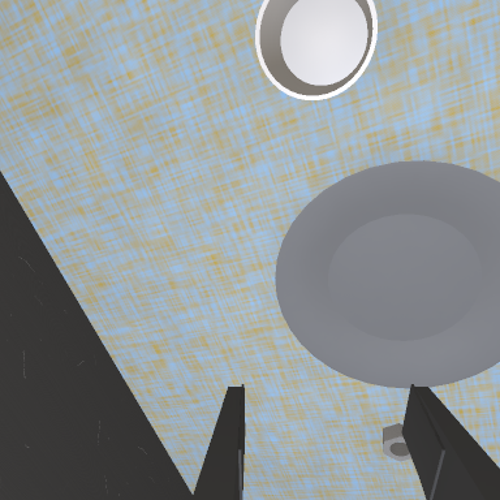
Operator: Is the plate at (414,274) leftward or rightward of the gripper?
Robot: right
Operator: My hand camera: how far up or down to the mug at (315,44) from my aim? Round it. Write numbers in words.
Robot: ten centimetres up
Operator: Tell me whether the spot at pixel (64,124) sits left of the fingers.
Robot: yes
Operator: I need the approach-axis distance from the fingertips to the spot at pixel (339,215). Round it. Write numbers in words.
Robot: thirty centimetres
